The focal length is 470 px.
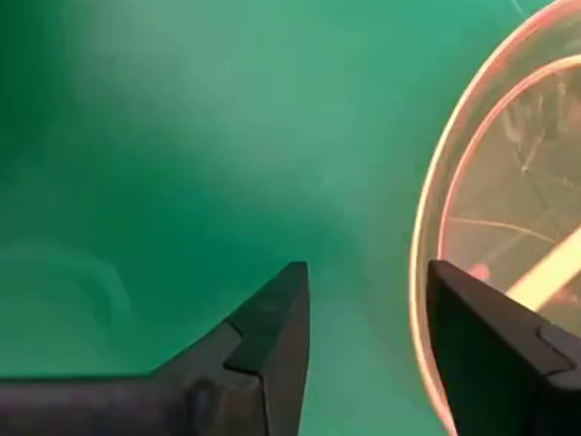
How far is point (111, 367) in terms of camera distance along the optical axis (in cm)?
10.9

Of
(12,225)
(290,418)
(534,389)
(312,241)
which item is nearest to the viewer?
(534,389)

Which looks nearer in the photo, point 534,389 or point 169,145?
point 534,389

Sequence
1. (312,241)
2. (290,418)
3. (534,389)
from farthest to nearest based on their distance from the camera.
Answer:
(312,241) → (290,418) → (534,389)

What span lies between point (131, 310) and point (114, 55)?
5.6 centimetres

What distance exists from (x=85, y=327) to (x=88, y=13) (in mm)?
67

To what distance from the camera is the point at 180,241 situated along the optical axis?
0.361 ft

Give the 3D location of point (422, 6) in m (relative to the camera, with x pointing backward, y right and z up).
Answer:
(-0.122, 0.035, 0.057)

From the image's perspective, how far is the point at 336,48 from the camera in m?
0.12

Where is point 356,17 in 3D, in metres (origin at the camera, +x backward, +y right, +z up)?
(-0.117, 0.017, 0.051)

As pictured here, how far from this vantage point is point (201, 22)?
0.11 m

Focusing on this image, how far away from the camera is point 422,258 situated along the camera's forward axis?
13.0 cm

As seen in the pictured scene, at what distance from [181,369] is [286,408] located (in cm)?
2.3

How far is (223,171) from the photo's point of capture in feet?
0.36

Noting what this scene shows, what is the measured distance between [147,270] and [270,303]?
0.04 meters

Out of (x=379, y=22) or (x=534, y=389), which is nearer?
(x=534, y=389)

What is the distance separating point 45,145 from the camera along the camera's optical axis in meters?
0.10

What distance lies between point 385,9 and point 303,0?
23 mm

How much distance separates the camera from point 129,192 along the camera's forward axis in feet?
0.35

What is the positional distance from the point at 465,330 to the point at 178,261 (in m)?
0.07

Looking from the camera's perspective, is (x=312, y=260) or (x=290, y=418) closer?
(x=290, y=418)

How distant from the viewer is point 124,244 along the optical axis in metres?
0.11

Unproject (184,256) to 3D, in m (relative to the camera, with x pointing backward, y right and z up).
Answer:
(-0.111, -0.025, -0.009)
